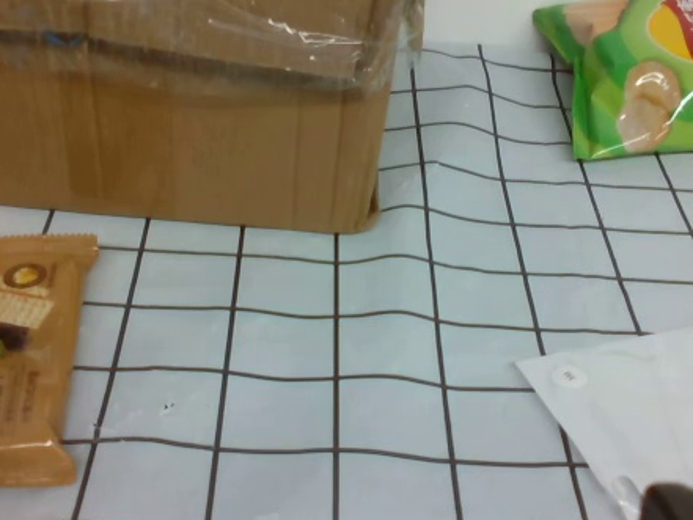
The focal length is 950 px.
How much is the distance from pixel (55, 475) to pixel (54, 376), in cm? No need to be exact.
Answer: About 4 centimetres.
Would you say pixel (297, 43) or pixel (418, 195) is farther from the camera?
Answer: Pixel (418, 195).
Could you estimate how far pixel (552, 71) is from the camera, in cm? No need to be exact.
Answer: About 65 centimetres.
